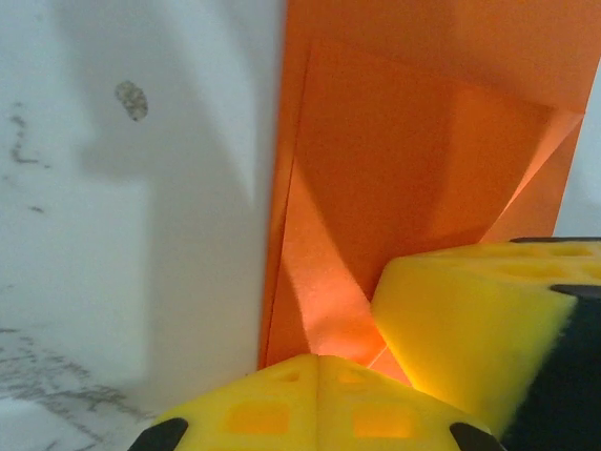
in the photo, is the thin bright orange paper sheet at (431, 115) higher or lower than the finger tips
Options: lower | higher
higher

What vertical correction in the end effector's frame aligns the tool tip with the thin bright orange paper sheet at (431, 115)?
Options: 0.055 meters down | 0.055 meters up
0.055 meters up

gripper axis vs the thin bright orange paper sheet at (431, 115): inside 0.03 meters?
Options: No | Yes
No

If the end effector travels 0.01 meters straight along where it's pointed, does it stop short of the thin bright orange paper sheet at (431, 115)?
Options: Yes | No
Yes

